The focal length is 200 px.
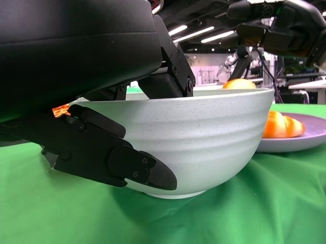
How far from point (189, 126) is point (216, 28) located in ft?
21.31

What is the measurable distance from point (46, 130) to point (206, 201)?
0.15 m

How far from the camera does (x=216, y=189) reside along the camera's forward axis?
0.652 feet

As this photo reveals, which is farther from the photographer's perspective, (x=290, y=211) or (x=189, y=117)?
(x=290, y=211)

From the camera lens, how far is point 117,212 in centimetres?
18.0

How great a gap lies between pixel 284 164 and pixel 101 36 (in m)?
0.24

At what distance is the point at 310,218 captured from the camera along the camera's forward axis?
0.501 ft

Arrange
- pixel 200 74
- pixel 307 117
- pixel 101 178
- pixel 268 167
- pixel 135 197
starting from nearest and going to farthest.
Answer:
pixel 101 178 < pixel 135 197 < pixel 268 167 < pixel 307 117 < pixel 200 74

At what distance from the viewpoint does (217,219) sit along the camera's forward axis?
159 mm

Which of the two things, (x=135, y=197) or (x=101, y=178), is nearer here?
(x=101, y=178)

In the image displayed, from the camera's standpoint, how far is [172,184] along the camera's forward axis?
0.13m

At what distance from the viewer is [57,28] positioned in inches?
2.56

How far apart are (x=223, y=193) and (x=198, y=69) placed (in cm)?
617.9

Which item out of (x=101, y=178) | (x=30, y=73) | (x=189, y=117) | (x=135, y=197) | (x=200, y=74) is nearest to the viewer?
(x=30, y=73)

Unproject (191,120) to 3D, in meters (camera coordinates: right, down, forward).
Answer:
(0.016, -0.001, 0.130)

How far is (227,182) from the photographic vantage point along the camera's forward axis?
0.21m

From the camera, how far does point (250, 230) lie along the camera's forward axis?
14.5 centimetres

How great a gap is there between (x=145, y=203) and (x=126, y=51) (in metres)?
0.15

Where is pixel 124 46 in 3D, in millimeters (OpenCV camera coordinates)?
(-17, -31, 82)

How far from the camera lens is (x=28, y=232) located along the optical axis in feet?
0.55

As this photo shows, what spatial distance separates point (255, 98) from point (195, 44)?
6267 mm

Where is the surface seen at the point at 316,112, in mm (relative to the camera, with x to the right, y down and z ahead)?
(361, -24, 472)

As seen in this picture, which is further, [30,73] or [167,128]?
[167,128]
